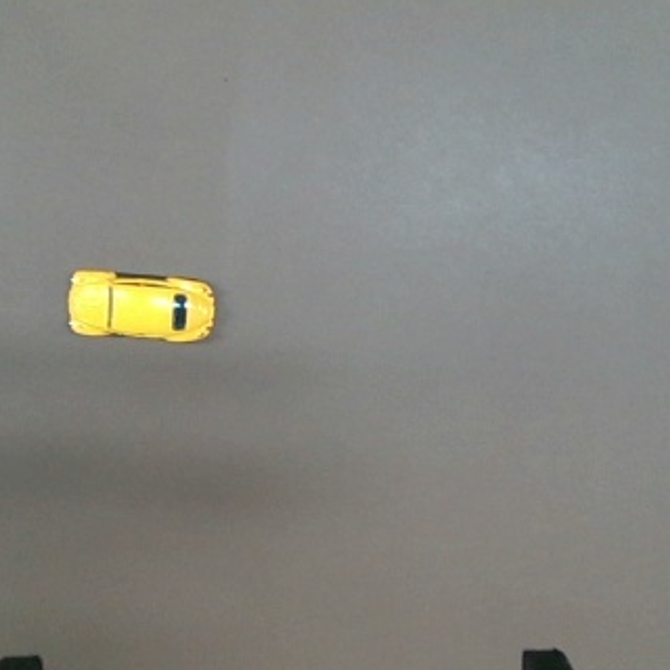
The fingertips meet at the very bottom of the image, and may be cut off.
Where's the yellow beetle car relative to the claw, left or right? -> left
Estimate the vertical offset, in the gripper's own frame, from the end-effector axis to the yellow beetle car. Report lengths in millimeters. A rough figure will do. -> up: 58
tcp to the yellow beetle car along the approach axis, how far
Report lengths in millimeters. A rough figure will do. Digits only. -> 416
